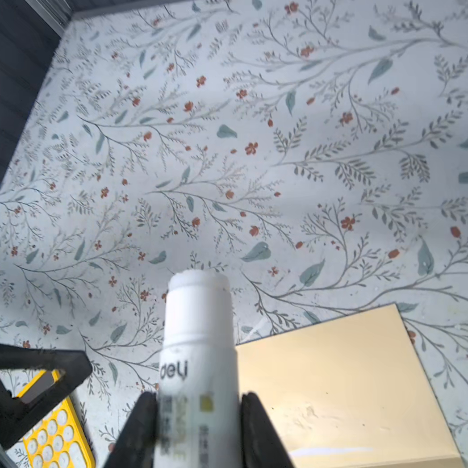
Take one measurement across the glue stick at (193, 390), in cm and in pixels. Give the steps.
Real size ≈ 2.3 cm
Edge pixels: (158, 390), (238, 390)
Size in the image = 238 - 158 = 80 px
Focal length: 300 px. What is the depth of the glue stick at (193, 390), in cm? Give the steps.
Depth = focal length · real size / size in the image = 300 · 2.3 / 80 = 8.6 cm
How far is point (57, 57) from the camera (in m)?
0.639
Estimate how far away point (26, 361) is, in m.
0.175
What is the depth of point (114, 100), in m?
0.516
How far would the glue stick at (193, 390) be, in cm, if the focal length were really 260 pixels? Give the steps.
Depth = focal length · real size / size in the image = 260 · 2.3 / 80 = 7.5 cm
